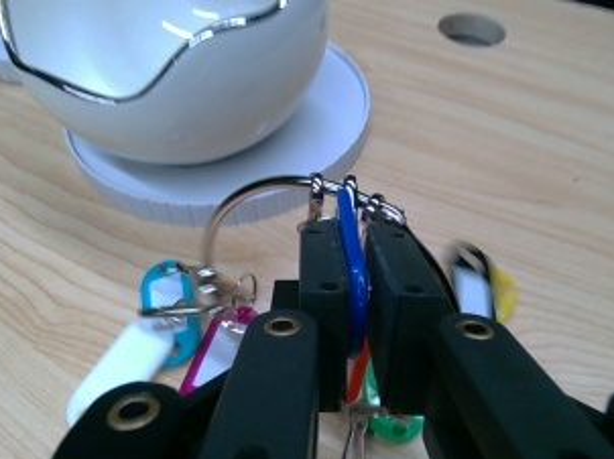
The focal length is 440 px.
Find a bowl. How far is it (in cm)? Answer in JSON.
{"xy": [171, 78], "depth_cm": 14.8}
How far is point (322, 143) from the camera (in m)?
0.227
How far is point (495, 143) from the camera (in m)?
0.252
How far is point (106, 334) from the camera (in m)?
0.177
